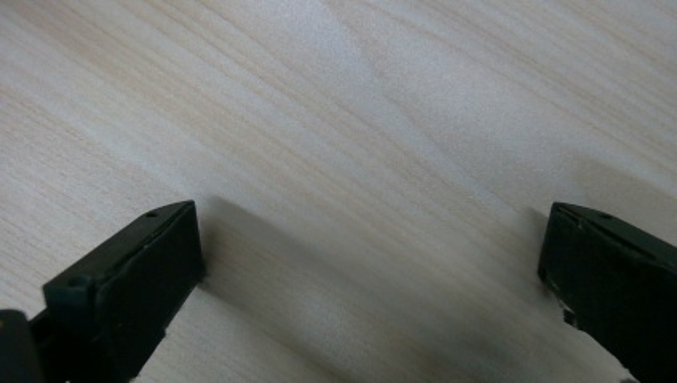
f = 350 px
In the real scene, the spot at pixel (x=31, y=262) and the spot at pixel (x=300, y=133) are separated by 8.5 centimeters, point to point.
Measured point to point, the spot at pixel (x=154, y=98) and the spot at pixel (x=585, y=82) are 12.1 centimeters apart.
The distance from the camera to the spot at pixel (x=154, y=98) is 9.7 centimeters.
